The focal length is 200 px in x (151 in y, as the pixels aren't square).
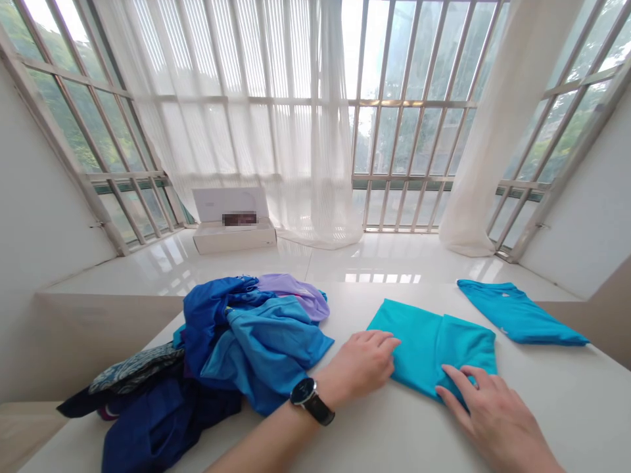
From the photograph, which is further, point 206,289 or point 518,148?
point 518,148

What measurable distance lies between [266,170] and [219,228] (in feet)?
1.55

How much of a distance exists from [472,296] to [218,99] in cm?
135.8

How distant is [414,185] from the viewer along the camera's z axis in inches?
42.95

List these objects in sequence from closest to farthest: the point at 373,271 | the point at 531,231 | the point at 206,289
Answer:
the point at 206,289, the point at 531,231, the point at 373,271

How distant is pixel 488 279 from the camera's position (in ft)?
3.05

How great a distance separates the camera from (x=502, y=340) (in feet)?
1.29

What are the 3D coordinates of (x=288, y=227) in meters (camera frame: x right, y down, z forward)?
(-0.155, -0.072, 1.223)

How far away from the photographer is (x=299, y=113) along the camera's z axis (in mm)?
918

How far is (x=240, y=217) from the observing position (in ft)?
3.72

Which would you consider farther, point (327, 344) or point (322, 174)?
point (322, 174)

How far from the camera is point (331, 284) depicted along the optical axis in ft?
4.97

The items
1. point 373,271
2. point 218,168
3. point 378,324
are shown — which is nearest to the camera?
point 378,324

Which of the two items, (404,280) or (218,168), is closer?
(218,168)

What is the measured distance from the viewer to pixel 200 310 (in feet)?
1.10

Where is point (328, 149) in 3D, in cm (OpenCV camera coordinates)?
(6.5, -54.6, 95.6)

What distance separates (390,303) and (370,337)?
0.520 ft

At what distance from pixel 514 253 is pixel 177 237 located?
6.075ft

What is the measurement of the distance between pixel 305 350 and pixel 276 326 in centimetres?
8.5

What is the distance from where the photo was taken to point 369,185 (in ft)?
3.59

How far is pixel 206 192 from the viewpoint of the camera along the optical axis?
104.8 centimetres

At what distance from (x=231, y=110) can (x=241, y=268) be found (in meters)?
1.16

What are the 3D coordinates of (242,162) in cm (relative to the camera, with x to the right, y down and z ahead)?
(-36.6, -50.1, 107.3)
